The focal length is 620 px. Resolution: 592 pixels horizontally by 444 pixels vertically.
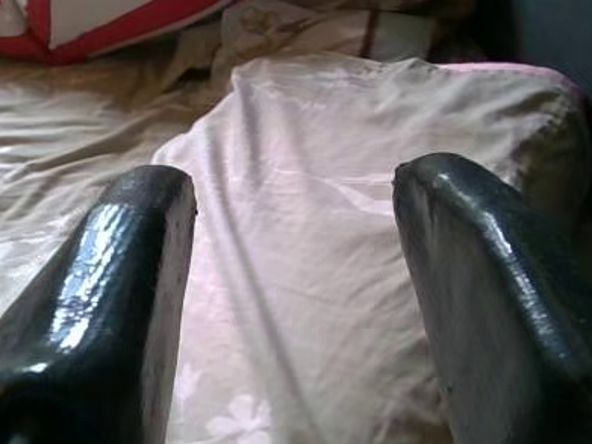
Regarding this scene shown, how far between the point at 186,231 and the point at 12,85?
2.741ft

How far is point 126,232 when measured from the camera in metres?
0.070

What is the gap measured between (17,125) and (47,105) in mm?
49

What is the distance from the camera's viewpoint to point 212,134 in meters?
0.522

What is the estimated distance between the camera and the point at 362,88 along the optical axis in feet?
1.757

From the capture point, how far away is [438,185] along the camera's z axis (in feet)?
0.286

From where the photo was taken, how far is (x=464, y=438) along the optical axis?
8.0 centimetres

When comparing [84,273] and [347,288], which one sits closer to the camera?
[84,273]

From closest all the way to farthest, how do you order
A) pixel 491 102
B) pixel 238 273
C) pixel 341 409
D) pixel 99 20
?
pixel 341 409 < pixel 238 273 < pixel 491 102 < pixel 99 20

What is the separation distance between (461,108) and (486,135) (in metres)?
0.041

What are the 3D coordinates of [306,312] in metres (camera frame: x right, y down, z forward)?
(0.006, 0.051, 0.345)

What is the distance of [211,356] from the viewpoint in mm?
331

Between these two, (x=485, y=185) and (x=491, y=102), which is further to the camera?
(x=491, y=102)

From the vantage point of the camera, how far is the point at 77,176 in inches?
26.06

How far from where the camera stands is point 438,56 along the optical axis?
28.53 inches

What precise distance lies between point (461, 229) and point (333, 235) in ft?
1.045

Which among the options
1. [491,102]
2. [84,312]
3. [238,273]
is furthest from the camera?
[491,102]

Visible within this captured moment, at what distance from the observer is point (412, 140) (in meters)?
0.461

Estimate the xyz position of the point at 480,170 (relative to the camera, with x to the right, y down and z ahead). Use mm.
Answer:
(27, -7, 87)

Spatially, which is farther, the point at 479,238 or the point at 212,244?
the point at 212,244

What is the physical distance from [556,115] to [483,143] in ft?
0.250

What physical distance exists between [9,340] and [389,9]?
0.733m

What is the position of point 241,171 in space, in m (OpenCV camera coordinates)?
(-0.043, -0.039, 0.472)
